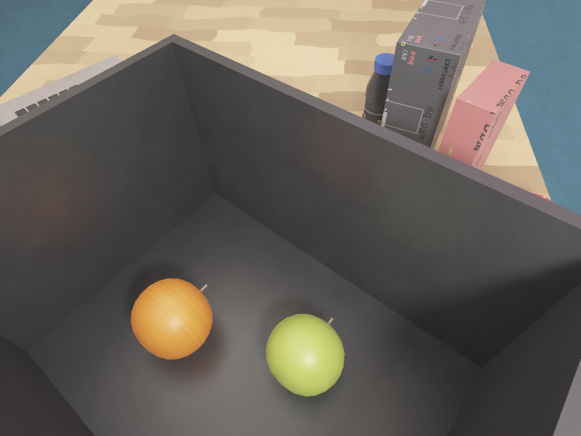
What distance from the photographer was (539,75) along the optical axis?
198.0 cm

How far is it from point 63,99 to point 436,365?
418mm

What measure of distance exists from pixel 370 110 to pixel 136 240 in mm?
350

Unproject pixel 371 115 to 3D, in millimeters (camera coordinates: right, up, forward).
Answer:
(113, 142, 542)

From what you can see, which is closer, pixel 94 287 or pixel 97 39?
pixel 94 287

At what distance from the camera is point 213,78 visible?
363mm

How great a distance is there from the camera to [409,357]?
1.293 ft

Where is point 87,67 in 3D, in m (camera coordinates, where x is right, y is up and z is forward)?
(-0.382, 0.282, 0.731)

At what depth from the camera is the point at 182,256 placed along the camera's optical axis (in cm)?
47.8

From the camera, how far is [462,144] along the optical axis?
0.390 metres

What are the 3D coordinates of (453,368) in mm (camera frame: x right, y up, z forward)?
(162, -149, 386)

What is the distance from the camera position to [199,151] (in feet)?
1.546

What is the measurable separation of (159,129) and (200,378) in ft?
0.846

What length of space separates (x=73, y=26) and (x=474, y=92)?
874 mm

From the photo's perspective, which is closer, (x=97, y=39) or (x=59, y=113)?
(x=59, y=113)

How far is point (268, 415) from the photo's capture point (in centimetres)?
36.6

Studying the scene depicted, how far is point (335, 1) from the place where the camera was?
890 millimetres

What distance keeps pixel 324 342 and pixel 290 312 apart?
0.096 metres

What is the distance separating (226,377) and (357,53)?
631 millimetres

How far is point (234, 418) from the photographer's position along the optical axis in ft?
1.198

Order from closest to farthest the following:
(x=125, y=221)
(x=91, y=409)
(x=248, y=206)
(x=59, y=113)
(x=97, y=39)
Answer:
1. (x=59, y=113)
2. (x=91, y=409)
3. (x=125, y=221)
4. (x=248, y=206)
5. (x=97, y=39)

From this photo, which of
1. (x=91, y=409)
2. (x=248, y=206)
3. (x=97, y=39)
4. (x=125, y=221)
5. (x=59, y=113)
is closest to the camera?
(x=59, y=113)

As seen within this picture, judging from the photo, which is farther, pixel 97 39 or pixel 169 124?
pixel 97 39
